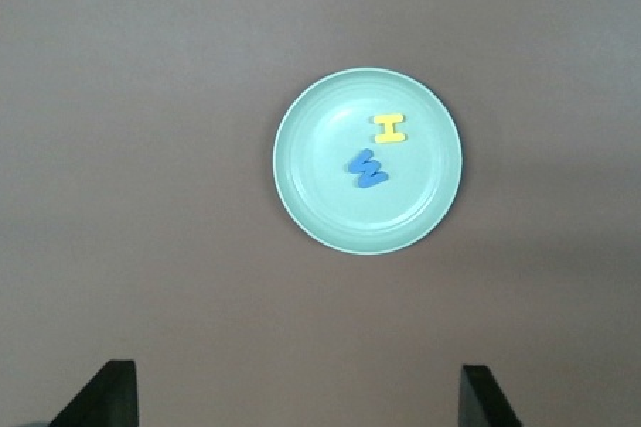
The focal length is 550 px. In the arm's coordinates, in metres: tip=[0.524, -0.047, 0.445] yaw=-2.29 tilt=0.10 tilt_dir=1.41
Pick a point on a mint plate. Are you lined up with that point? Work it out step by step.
Mint plate: pixel (303, 194)
Where the gripper would land: (358, 185)
Offset right in the picture ≈ -0.060 m
Offset up in the picture ≈ -0.009 m
Picture right, in the arm's axes = (cos(yaw), sin(yaw)) = (cos(-2.29), sin(-2.29)) = (-0.659, -0.752)
Picture up, in the arm's axes = (-sin(yaw), cos(yaw)) = (0.752, -0.659)
Move = offset right × picture right + offset up × picture up = -0.060 × (-0.659, -0.752) + (-0.009) × (0.752, -0.659) = (0.033, 0.051) m
Target = tip + move = (0.524, -0.047) + (0.033, 0.051) = (0.557, 0.004) m
Length of the move = √(0.033² + 0.051²) = 0.061 m
Lined up (within 0.02 m)? 0.061 ≥ 0.02, so no
